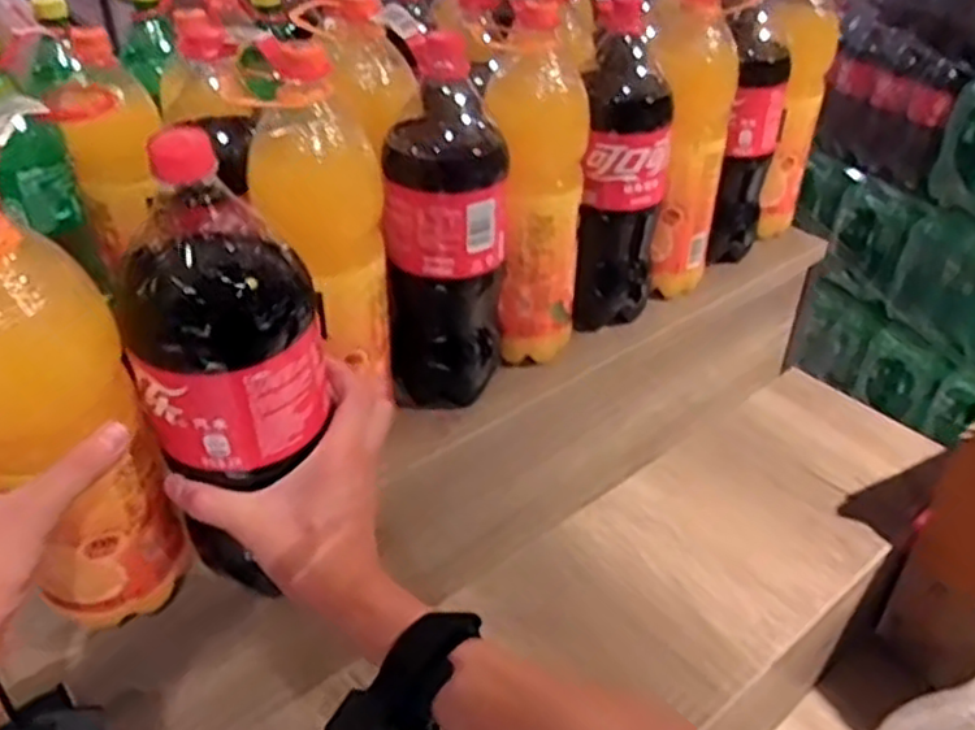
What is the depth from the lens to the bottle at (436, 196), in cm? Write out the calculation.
Edge pixels: (443, 30), (443, 407)
Real size across the line of sight ~ 32.6 cm
Size in pixels = 407 - 30 = 377 px
Focal length ~ 870 px
Depth = focal length * real size / size in pixels = 870 * 32.6 / 377 = 75.2 cm
